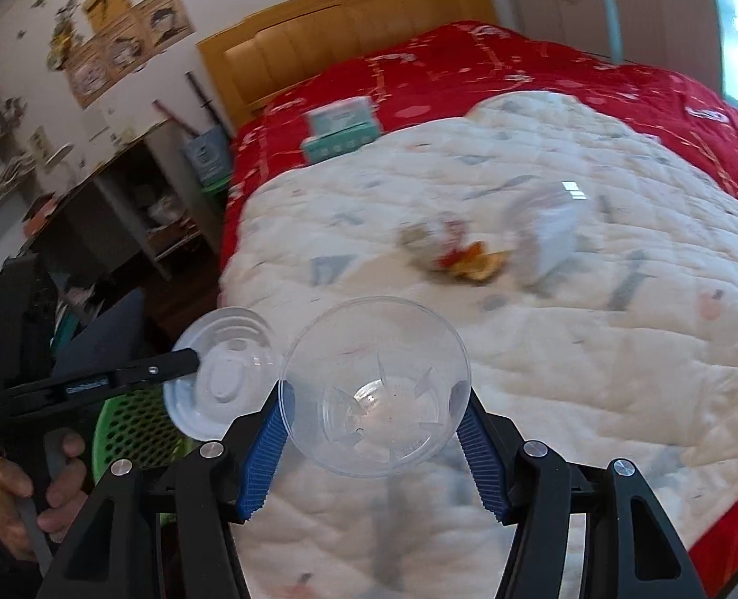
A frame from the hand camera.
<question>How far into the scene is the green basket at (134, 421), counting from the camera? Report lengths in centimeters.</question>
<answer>around 45.3 centimetres</answer>
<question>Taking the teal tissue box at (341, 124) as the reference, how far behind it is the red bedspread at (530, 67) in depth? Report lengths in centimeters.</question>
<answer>around 35.9 centimetres</answer>
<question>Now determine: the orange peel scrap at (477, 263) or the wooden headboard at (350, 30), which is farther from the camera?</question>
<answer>the wooden headboard</answer>
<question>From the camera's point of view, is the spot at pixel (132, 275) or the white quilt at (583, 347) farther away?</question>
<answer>the spot at pixel (132, 275)</answer>
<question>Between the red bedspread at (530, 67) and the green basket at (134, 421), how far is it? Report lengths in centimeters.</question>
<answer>around 164.1 centimetres</answer>
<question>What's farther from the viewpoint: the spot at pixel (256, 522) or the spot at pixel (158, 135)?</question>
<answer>the spot at pixel (158, 135)</answer>
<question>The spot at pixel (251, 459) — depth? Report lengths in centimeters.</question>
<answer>around 7.1 centimetres</answer>
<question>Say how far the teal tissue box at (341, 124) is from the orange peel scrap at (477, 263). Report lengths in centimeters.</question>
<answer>around 45.7 centimetres</answer>
